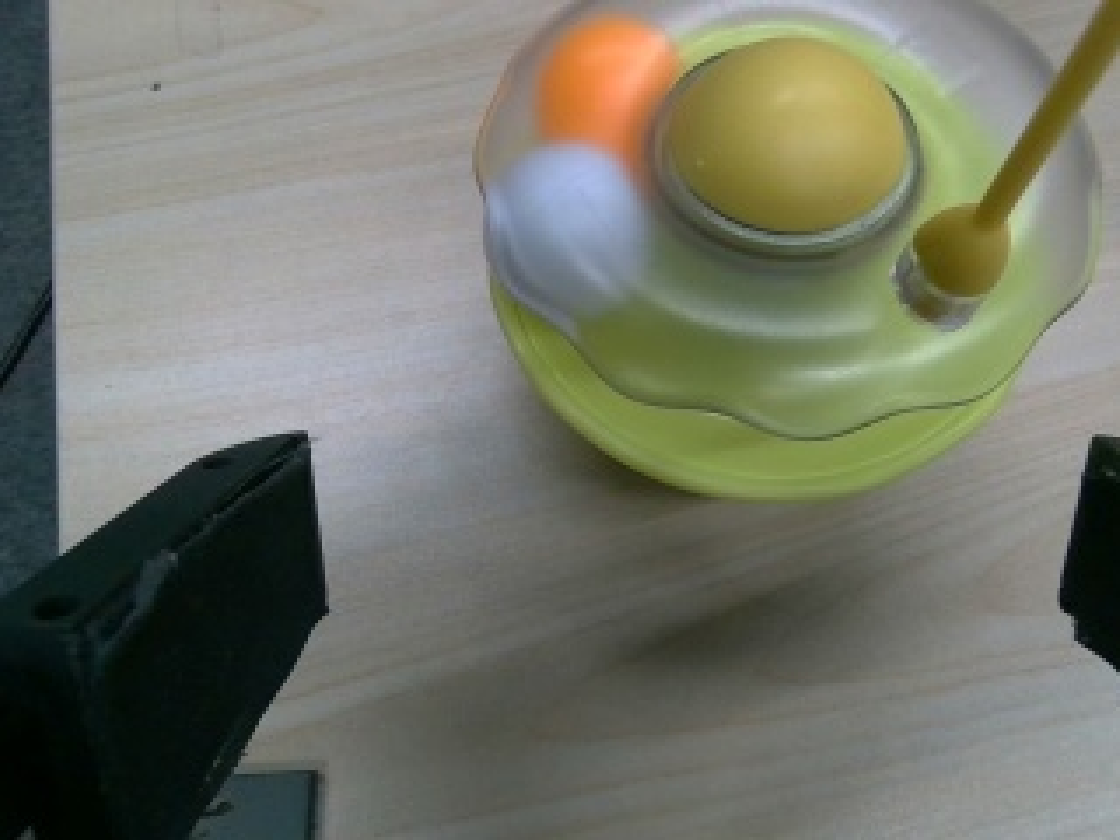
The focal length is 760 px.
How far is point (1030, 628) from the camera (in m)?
0.140
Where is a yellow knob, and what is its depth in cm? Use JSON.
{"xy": [789, 131], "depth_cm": 9.5}
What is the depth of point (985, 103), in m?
0.106
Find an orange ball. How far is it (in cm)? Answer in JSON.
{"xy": [607, 78], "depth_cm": 10.7}
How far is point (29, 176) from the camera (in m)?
0.875
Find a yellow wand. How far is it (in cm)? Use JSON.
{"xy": [1048, 120], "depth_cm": 6.7}
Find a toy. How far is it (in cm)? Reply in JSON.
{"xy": [792, 246], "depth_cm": 9.5}
